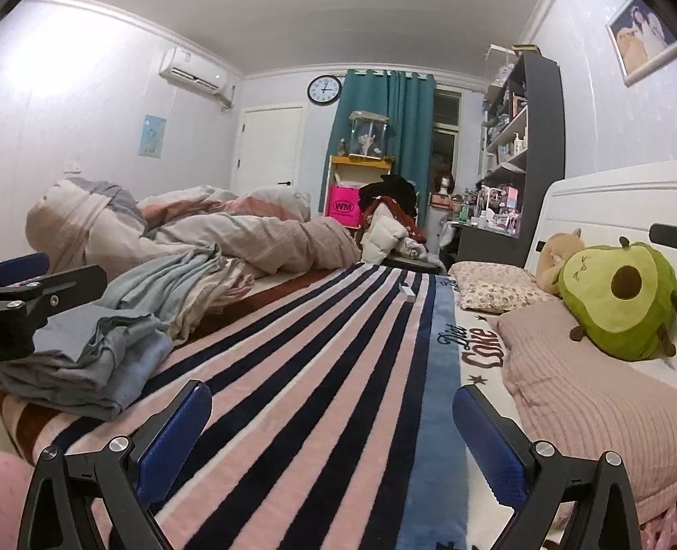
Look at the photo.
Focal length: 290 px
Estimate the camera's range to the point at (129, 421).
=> It's roughly 0.243 metres from the lens.
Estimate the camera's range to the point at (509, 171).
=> It's roughly 1.780 metres from the lens.
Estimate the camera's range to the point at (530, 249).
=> It's roughly 1.299 metres from the lens.
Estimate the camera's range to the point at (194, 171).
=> It's roughly 2.805 metres from the lens.
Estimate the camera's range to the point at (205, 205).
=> It's roughly 0.880 metres from the lens.
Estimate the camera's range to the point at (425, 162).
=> It's roughly 2.735 metres from the lens.
